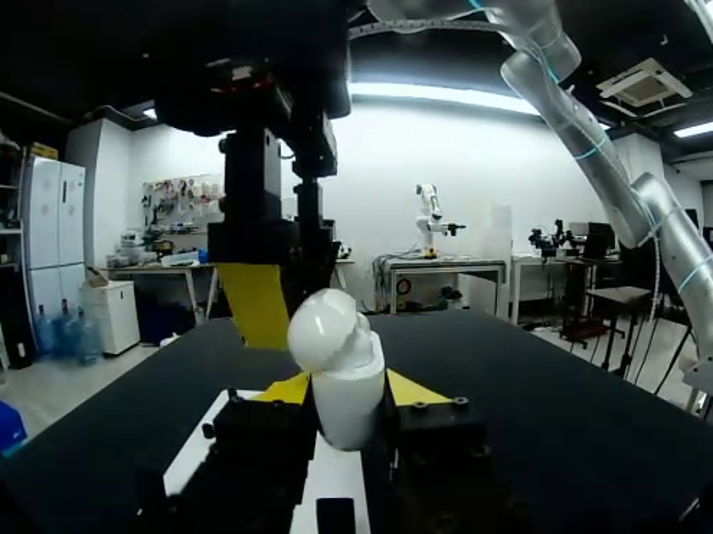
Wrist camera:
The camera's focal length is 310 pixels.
sensor-to-surface at (223,318) distance:
68.7 centimetres
sensor-to-surface at (546,416) distance:
25.0 centimetres
sensor-to-surface at (434,305) distance:
314.5 centimetres
sensor-to-surface at (324,153) distance:
16.8 centimetres
sensor-to-surface at (376,102) distance:
307.3 centimetres
sensor-to-surface at (558,189) distance:
316.1 centimetres
the surface at (594,415) observed depth:
22.4 centimetres
straight-line distance the surface at (558,189) to the surface at (223,318):
396.3 centimetres
